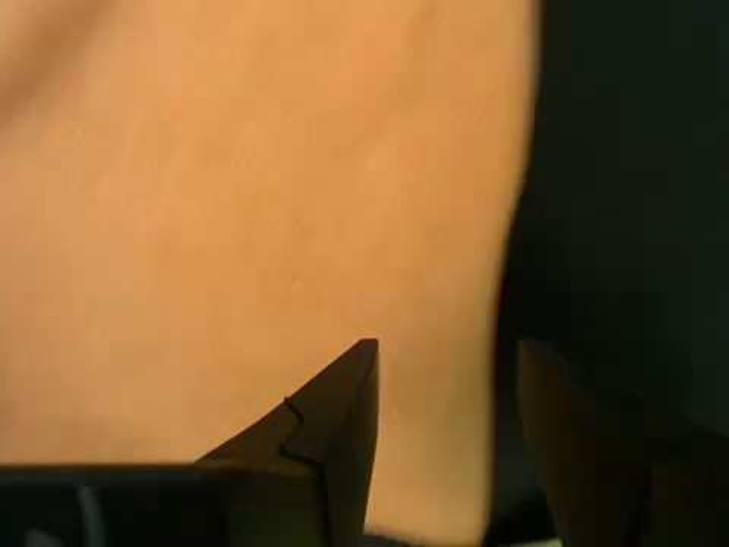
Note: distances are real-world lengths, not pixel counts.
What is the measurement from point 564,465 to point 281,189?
9.2 centimetres

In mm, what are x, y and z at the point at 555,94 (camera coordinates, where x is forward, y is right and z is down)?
(120, 48, -45)

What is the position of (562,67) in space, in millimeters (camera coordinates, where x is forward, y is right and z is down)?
(119, 50, -51)

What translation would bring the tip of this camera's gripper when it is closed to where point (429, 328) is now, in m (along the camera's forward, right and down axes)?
(0.018, -0.002, -0.006)

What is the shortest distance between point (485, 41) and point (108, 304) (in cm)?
12.0

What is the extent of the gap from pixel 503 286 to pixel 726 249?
56 mm

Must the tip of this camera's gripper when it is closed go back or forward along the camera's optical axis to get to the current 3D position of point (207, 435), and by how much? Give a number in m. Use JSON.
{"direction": "forward", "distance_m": 0.026}

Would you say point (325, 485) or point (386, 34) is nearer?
point (325, 485)

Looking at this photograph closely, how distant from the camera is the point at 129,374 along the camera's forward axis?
137 mm

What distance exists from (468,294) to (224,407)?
0.071 metres

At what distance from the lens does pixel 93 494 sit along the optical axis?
3.7 cm

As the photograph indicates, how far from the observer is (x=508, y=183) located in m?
0.122

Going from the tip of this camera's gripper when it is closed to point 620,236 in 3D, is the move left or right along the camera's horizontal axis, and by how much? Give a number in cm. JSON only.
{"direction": "right", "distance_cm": 4.5}

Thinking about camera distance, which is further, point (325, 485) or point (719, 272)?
point (719, 272)

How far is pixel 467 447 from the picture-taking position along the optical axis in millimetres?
125

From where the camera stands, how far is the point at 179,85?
0.132m

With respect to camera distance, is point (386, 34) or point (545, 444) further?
point (386, 34)

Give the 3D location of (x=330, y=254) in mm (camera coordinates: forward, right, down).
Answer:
(129, -9, -5)

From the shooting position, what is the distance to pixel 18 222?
0.458ft

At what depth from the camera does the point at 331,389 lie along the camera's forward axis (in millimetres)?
80

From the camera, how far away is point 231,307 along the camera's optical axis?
0.132 meters

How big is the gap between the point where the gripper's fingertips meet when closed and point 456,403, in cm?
2.2

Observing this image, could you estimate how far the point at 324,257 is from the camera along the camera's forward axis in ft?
0.423

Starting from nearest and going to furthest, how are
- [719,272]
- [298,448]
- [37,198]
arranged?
[298,448], [719,272], [37,198]

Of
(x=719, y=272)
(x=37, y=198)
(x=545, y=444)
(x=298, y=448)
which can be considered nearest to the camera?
(x=298, y=448)

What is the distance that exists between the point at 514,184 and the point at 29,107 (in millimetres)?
130

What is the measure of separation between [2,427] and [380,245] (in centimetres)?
11.6
